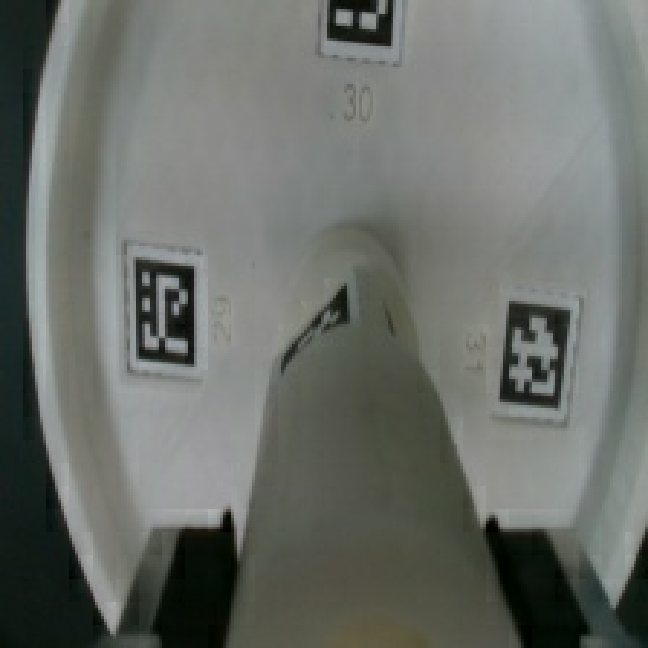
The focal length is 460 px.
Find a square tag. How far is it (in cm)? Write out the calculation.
Position in the image: (166, 308)
Endpoints: (128, 310), (206, 310)
Size in pixels = 206 - 128 = 78 px
Real size: about 2.7 cm
Depth = focal length * real size / size in pixels = 460 * 2.7 / 78 = 15.9 cm
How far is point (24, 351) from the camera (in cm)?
16.7
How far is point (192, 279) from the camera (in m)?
0.16
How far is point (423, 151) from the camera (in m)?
0.15
